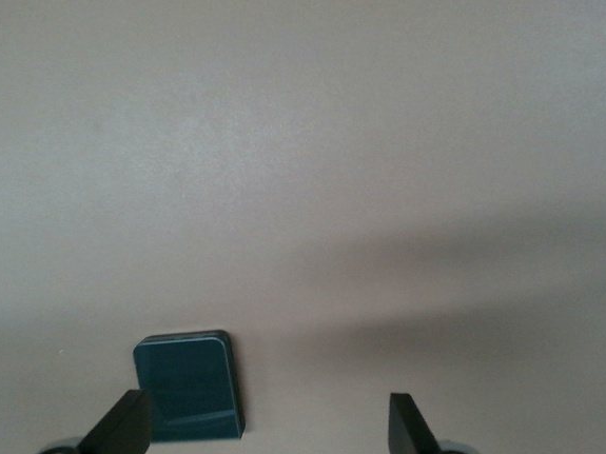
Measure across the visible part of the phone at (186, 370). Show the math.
Physical span ≈ 8.6 cm
Endpoints: (180, 332), (197, 441)
Span in pixels = sqrt((197 - 180)^2 + (441 - 332)^2) = 110 px
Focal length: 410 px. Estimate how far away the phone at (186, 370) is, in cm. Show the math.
Distance from the camera = focal length * physical span / span in pixels = 410 * 8.6 / 110 = 32.1 cm
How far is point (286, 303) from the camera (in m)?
0.303
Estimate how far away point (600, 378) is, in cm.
29.1
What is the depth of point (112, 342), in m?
0.320
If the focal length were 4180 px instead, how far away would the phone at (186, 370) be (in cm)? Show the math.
Distance from the camera = focal length * physical span / span in pixels = 4180 * 8.6 / 110 = 326.8 cm
